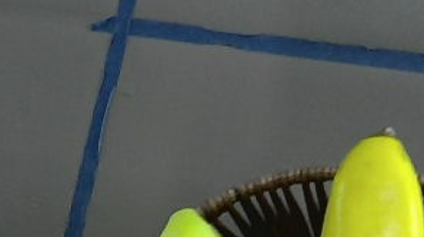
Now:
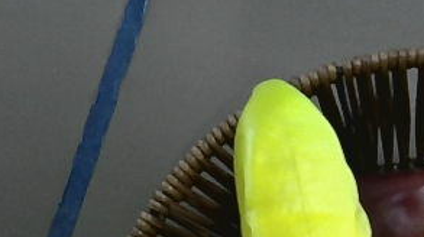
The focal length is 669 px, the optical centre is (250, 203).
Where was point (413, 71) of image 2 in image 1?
[296, 186]
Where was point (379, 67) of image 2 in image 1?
[268, 187]
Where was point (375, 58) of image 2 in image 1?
[263, 180]
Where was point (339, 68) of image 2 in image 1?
[237, 191]
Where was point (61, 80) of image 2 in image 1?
[40, 212]
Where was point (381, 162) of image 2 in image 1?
out of view
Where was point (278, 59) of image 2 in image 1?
[207, 177]
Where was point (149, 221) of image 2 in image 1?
out of view
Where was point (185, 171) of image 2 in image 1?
out of view
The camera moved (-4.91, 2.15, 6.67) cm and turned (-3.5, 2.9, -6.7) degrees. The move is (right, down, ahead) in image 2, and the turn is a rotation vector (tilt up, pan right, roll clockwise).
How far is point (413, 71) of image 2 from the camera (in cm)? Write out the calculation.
In image 1: (296, 186)
Lens distortion: small
Without the rotation = (296, 186) rotated by (3.5, -2.9, 6.7) degrees = (266, 149)
Shift in x = 266 - 413 = -147 px
Pixels from centre = 266 - 250 = 16 px
Depth = (focal length · move right - pixels from centre · move ahead) / shift = (669 · (-4.91) - 16 · 6.67) / (-147) = (-3284.79 - 106.72) / (-147) = -3391.51 / (-147) = 23.1 cm
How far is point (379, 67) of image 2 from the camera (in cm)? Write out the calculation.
In image 1: (268, 187)
Lens distortion: small
Without the rotation = (268, 187) rotated by (3.5, -2.9, 6.7) degrees = (238, 146)
Shift in x = 238 - 379 = -141 px
Pixels from centre = 238 - 250 = -12 px
Depth = (focal length · move right - pixels from centre · move ahead) / shift = (669 · (-4.91) - (-12) · 6.67) / (-141) = (-3284.79 - (-80.04)) / (-141) = -3204.75 / (-141) = 22.7 cm
